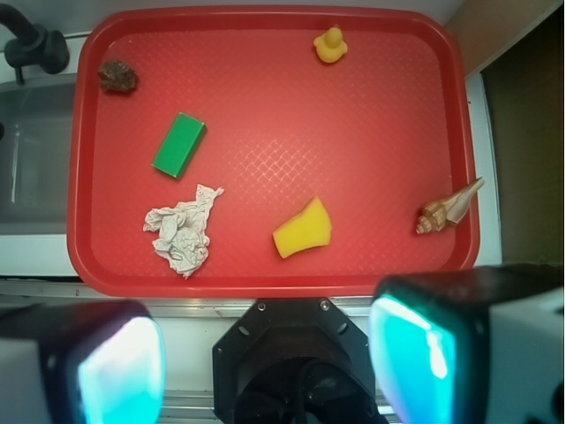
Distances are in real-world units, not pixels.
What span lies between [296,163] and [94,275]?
0.232 metres

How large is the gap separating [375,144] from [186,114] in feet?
0.673

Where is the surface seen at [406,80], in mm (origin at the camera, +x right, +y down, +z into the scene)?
(154, -151, 315)

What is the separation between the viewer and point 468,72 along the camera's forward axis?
1.000 ft

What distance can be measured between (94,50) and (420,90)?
0.367 meters

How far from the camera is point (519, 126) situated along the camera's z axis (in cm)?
28.1

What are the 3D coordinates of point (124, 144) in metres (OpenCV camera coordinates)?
(-0.155, -0.077, 0.307)

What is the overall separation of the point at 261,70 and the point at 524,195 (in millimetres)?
309

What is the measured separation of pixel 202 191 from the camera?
0.974 feet

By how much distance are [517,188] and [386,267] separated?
166 mm

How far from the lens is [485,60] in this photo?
27.9cm

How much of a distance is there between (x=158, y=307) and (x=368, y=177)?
254 millimetres

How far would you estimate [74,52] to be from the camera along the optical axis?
1.055 ft

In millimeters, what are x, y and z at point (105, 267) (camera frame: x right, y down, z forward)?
(-168, 52, 294)

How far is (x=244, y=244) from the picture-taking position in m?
0.297

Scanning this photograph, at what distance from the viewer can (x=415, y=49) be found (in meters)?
0.319

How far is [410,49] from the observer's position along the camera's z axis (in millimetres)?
319

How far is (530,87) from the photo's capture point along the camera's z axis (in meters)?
0.259
